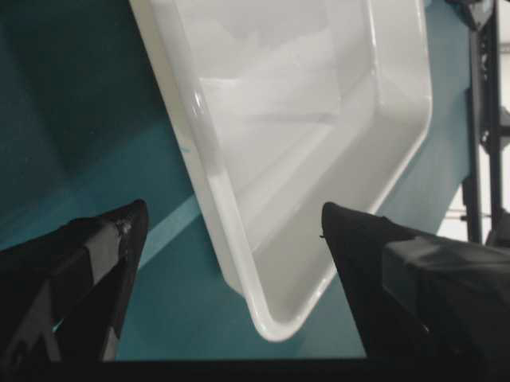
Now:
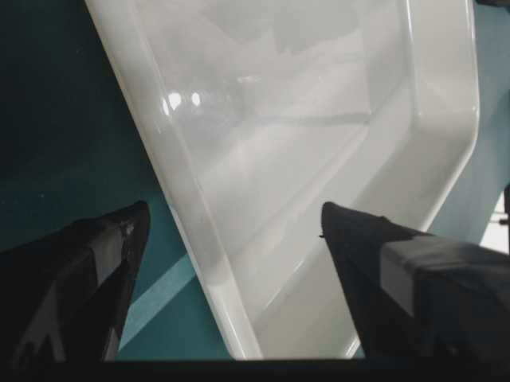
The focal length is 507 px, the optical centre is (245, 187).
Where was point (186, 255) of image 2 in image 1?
[193, 196]
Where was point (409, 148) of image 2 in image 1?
[373, 130]
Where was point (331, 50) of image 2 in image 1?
[306, 42]
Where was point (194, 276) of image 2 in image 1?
[199, 214]
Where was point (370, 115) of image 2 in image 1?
[339, 100]
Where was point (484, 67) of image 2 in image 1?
[440, 66]
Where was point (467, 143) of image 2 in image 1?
[421, 127]
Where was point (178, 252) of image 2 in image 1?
[187, 194]
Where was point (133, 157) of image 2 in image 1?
[156, 114]
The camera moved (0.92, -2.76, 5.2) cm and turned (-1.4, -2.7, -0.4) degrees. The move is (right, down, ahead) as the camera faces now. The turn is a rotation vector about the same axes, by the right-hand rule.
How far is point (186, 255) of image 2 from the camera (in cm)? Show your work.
In image 1: (193, 196)
Lens distortion: small
With the camera's turn undone = (193, 196) rotated by (1.4, 2.7, 0.4) degrees = (217, 183)
Shift in y = 183 − 255 = -72 px
Pixels from centre = 183 − 187 = -4 px
Depth = (focal length × move down − pixels from centre × move ahead) / shift = (507 × (-2.76) − (-4) × 5.2) / (-72) = (-1399.32 − (-20.8)) / (-72) = -1378.52 / (-72) = 19.1 cm
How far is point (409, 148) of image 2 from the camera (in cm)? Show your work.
In image 1: (373, 130)
Lens distortion: small
With the camera's turn undone = (373, 130) rotated by (1.4, 2.7, 0.4) degrees = (400, 118)
Shift in y = 118 − 148 = -30 px
Pixels from centre = 118 − 187 = -69 px
Depth = (focal length × move down − pixels from centre × move ahead) / shift = (507 × (-2.76) − (-69) × 5.2) / (-30) = (-1399.32 − (-358.8)) / (-30) = -1040.52 / (-30) = 34.7 cm
